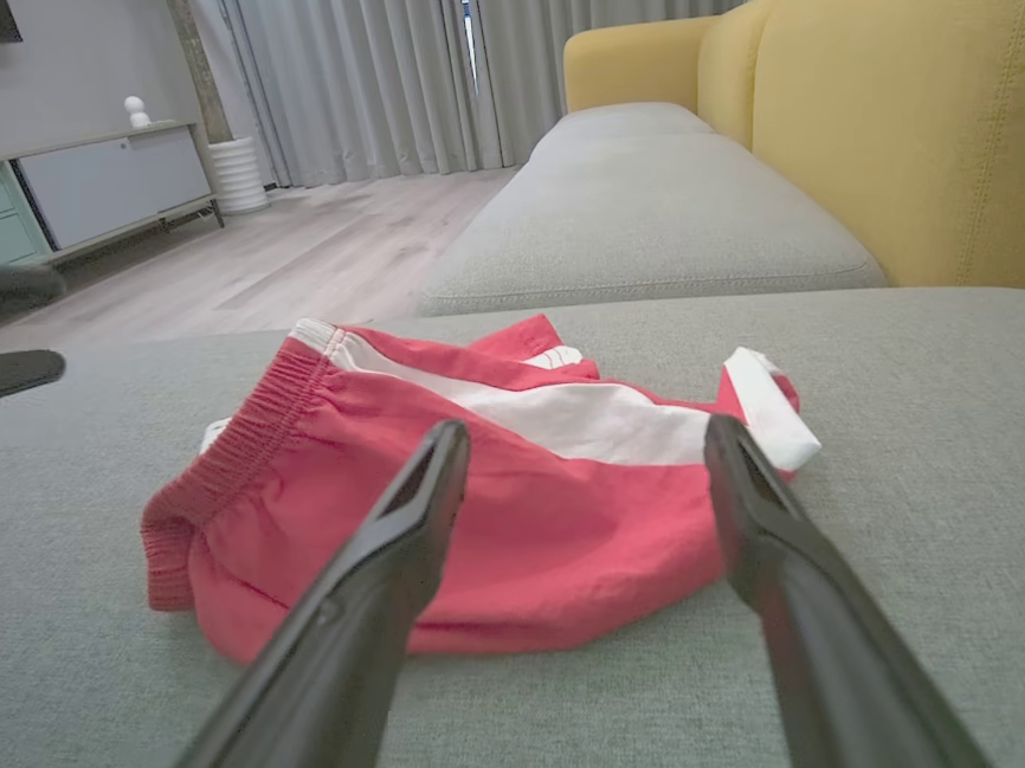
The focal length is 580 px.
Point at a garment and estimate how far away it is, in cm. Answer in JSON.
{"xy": [585, 547], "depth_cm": 21.6}
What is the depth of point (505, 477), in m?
0.212
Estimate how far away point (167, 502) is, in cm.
20.1
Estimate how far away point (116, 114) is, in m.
2.666
